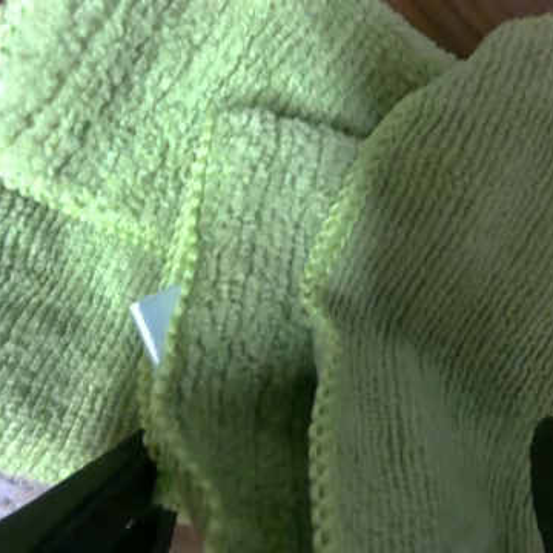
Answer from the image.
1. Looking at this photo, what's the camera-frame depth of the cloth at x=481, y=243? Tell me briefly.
Roughly 0.103 meters.
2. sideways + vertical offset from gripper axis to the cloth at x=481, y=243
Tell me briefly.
Shift 0.027 meters to the right and 0.034 meters up.
